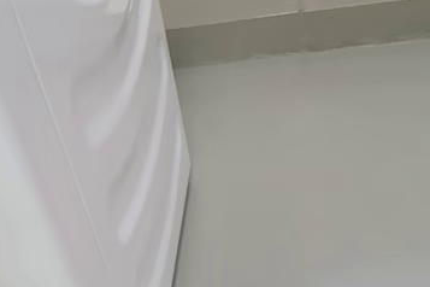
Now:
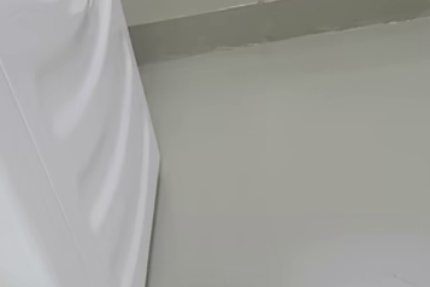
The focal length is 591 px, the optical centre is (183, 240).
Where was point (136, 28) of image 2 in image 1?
[173, 32]
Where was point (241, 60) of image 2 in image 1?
[277, 70]
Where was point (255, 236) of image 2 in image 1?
[285, 255]
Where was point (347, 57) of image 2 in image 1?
[387, 72]
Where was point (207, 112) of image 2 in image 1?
[240, 122]
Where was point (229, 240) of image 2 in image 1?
[258, 257]
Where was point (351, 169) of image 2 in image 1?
[388, 190]
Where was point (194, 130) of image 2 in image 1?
[225, 140]
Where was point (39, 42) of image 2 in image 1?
[75, 47]
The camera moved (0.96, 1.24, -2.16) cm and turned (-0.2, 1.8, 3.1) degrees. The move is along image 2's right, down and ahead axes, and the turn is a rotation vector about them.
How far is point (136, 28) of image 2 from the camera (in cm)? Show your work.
In image 1: (173, 32)
Lens distortion: small
Corrected for the turn = (173, 32) rotated by (0.2, -1.8, -3.1) degrees = (143, 31)
Shift in x = 143 - 136 = 7 px, too small to triangulate
Depth ≈ 96.3 cm
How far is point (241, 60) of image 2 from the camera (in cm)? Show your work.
In image 1: (277, 70)
Lens distortion: small
Corrected for the turn = (277, 70) rotated by (0.2, -1.8, -3.1) degrees = (249, 64)
Shift in x = 249 - 241 = 8 px, too small to triangulate
Depth ≈ 93.8 cm
